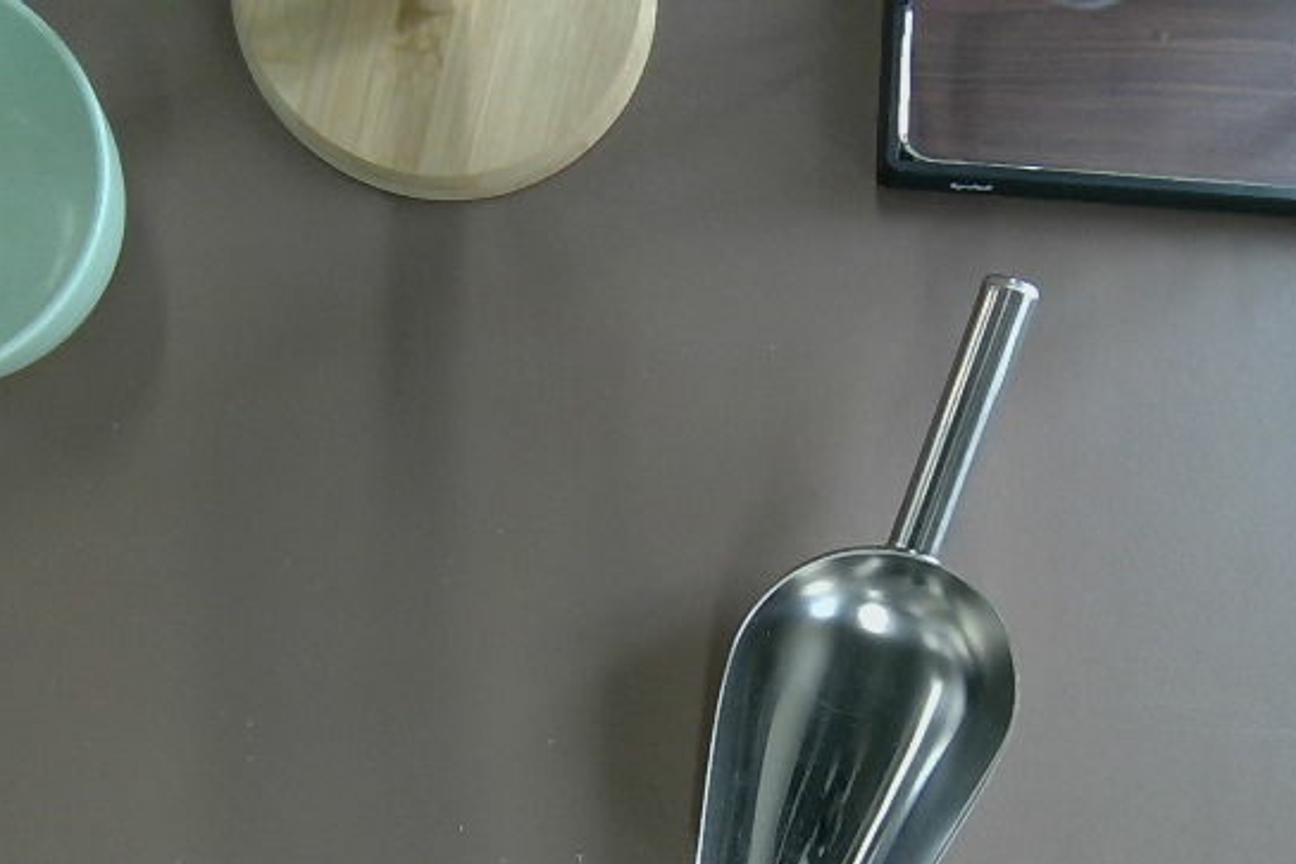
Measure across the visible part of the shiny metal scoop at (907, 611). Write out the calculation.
Real size ≈ 7.5 cm
Edges: (785, 578), (1008, 639)
Apparent size = √((1008 − 785)² + (639 − 578)²) = 231 px
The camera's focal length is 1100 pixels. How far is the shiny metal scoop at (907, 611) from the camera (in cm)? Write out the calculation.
Distance from the camera = focal length × real size / apparent size = 1100 × 7.5 / 231 = 35.7 cm
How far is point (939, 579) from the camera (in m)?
0.355
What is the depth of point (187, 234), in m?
0.390
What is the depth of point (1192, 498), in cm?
40.8
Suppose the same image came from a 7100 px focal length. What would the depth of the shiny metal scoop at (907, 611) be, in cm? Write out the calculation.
Distance from the camera = focal length × real size / apparent size = 7100 × 7.5 / 231 = 230.5 cm
